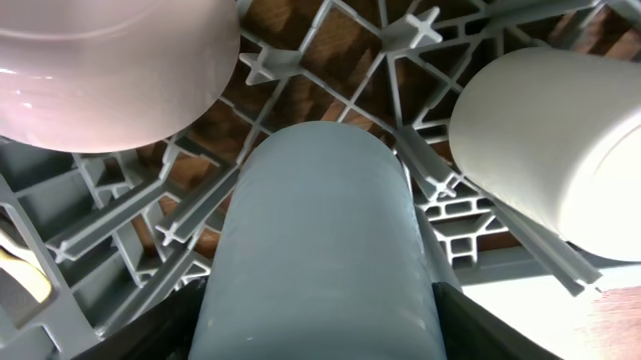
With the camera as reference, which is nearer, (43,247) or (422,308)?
(422,308)

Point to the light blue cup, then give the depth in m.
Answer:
(321, 240), 0.077 m

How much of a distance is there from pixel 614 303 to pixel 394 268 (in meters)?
0.259

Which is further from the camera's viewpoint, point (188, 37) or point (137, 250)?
point (137, 250)

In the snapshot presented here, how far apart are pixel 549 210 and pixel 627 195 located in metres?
0.020

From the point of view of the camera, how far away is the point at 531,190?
0.386 ft

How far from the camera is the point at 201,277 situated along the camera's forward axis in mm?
244

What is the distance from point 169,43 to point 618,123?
0.457 feet

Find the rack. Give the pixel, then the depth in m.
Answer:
(300, 60), 0.185 m

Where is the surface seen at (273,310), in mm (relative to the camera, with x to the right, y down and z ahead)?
(-9, 27, 66)

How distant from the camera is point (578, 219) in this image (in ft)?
0.341

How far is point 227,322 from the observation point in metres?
0.068

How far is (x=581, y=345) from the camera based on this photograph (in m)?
0.247

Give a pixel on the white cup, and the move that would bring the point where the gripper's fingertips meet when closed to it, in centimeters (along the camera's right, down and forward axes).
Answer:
(561, 150), offset (7.8, -4.4, 0.7)

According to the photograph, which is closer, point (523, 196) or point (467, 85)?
point (523, 196)

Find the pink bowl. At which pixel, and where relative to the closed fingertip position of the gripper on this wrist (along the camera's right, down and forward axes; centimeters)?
(110, 70), offset (-6.4, -6.9, 0.6)

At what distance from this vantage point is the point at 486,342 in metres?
0.064

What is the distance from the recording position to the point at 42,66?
0.093 m

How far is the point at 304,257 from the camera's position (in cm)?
7.4

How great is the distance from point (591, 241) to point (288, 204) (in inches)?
4.01

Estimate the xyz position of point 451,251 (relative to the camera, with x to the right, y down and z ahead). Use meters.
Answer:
(0.087, 0.048, 0.212)
